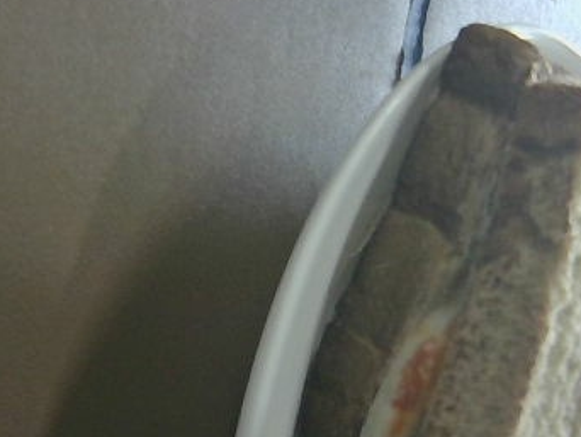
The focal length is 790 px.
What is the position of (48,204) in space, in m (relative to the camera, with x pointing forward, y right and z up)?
(0.133, -0.041, 0.002)

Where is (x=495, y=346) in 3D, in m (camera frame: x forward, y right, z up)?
(0.147, 0.036, -0.022)

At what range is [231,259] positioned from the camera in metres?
0.169

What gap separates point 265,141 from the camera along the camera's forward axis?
0.174 meters

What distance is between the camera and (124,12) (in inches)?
5.52

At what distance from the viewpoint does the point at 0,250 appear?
0.417 feet

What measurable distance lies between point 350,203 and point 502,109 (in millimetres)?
35

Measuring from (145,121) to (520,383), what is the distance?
0.081 metres

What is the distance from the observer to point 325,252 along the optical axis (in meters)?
0.153

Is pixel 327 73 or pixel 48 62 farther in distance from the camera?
pixel 327 73

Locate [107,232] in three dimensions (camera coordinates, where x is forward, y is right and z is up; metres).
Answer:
(0.143, -0.033, -0.003)

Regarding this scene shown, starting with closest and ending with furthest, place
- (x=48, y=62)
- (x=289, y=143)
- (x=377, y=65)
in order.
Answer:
(x=48, y=62), (x=289, y=143), (x=377, y=65)

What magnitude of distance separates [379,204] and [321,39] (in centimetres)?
4.4

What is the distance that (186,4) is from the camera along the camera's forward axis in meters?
0.151

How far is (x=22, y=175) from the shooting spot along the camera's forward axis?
12.8 cm

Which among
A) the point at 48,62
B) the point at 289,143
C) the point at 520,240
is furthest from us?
the point at 289,143

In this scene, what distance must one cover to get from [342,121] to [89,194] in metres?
0.076

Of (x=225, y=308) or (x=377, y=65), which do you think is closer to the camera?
(x=225, y=308)

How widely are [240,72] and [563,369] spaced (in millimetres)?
84

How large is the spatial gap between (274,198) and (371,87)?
0.045 m

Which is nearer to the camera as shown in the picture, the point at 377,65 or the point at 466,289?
the point at 466,289

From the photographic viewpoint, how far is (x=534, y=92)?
155mm

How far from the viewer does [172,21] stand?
149mm
